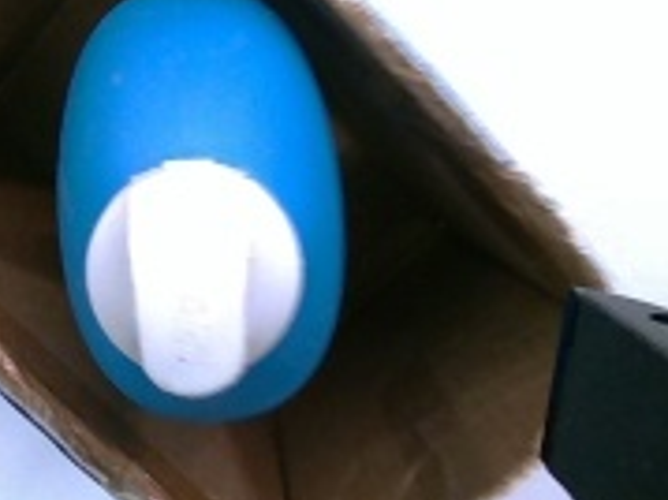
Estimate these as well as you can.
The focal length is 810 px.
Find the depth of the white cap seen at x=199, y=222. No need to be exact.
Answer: 12 cm
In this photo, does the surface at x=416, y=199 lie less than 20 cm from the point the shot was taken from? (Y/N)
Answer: N
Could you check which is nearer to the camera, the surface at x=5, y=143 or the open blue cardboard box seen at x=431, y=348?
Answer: The open blue cardboard box seen at x=431, y=348
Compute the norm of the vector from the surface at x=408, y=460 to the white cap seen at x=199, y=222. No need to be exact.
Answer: 11 cm
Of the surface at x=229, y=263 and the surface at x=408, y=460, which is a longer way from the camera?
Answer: The surface at x=408, y=460
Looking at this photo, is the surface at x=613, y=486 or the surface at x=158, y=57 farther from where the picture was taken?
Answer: The surface at x=158, y=57
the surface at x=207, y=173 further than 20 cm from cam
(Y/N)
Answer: N
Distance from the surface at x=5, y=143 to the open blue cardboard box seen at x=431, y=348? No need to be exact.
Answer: 17 cm
